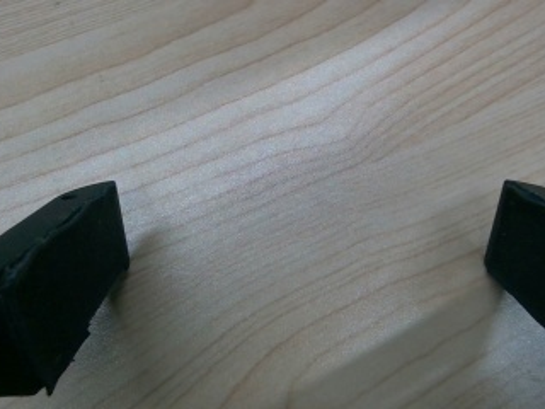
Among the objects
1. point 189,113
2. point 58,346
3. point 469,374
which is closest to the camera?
point 58,346

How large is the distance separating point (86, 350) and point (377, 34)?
12.9 centimetres

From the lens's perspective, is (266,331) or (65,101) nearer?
(266,331)

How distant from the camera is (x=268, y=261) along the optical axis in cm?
9.7

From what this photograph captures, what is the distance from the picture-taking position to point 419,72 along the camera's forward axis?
0.120m

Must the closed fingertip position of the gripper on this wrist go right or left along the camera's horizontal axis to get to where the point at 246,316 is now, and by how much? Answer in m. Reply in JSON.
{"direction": "left", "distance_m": 0.019}

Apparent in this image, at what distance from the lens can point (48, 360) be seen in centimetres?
6.1

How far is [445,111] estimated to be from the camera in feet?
0.374

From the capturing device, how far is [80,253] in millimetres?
70

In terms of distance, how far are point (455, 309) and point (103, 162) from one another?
0.341ft

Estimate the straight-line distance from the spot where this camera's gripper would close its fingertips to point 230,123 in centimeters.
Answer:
3.7

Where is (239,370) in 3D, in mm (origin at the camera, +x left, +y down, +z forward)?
(8, 39, 87)

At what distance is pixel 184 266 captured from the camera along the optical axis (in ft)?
0.317

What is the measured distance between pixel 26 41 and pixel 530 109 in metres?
0.167

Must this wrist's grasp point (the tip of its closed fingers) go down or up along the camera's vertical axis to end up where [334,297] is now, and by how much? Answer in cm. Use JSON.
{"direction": "down", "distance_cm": 2.1}

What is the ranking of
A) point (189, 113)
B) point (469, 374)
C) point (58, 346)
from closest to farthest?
point (58, 346) → point (469, 374) → point (189, 113)

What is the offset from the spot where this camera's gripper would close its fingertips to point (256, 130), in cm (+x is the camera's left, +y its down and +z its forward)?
(1.7, -2.4, 0.1)

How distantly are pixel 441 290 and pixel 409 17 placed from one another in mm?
95

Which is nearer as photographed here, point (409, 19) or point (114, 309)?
point (114, 309)

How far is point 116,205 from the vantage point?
8.3 centimetres

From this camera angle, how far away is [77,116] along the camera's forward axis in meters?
0.114

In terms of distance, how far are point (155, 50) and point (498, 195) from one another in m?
0.116

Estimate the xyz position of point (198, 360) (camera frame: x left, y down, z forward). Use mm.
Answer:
(18, 37, 88)

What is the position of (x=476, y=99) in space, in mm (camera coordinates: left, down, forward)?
(-65, -33, 115)

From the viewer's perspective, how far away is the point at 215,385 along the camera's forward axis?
0.086 meters
